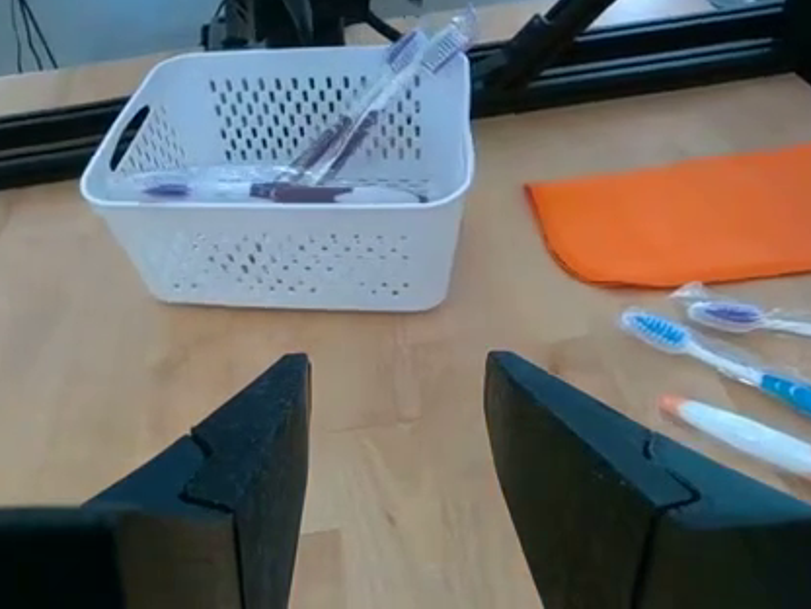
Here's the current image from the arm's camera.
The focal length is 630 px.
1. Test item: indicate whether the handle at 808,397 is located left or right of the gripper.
right
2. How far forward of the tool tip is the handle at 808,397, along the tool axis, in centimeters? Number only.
14.4
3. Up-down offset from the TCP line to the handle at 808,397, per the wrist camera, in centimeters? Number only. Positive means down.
9.4
